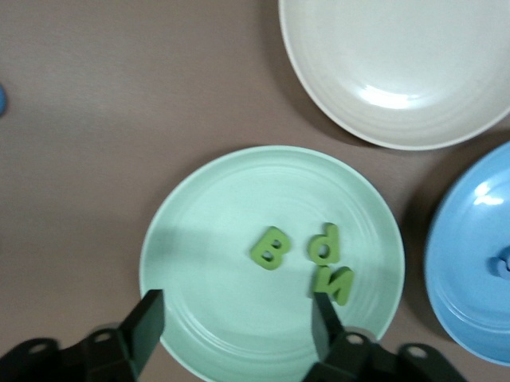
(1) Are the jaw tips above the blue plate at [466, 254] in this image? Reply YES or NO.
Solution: NO.
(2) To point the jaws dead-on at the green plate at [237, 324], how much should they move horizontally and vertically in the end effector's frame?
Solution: The alignment correction needed for the green plate at [237, 324] in the tool frame is 0.2 inches to the left and 2.1 inches down.
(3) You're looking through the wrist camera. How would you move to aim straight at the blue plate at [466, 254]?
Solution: Move 7.3 inches to the right and 0.2 inches up.
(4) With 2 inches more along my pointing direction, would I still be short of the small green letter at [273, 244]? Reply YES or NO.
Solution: YES
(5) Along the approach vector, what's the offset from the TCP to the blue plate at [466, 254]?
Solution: I'd say 3.7 inches.
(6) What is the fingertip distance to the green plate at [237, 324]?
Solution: About 4.0 inches.
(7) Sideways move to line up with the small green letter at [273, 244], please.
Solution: 0.9 inches to the right, roughly.
